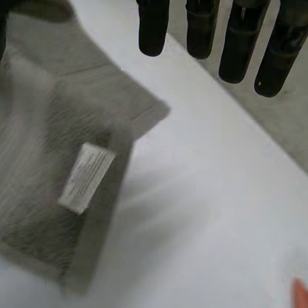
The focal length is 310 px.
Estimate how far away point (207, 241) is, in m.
0.289
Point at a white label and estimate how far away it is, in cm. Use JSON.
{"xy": [86, 177], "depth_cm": 26.0}
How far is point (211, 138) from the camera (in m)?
0.448
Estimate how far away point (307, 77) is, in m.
0.558
